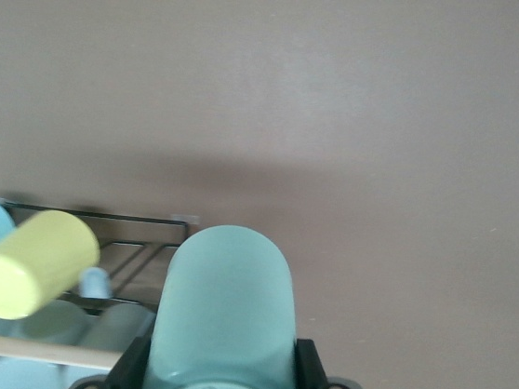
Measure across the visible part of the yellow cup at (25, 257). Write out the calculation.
Physical size: about 6.2 cm
Opposite edges: (9, 235), (55, 297)
Size in pixels = sqrt((55 - 9)^2 + (297 - 235)^2) = 77 px
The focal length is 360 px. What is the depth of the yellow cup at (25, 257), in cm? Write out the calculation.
Depth = focal length * physical size / size in pixels = 360 * 6.2 / 77 = 29.0 cm
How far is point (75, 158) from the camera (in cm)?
40.5
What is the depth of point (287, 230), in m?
0.41
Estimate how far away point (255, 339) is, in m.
0.13
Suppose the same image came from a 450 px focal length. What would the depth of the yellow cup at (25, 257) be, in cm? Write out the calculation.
Depth = focal length * physical size / size in pixels = 450 * 6.2 / 77 = 36.2 cm
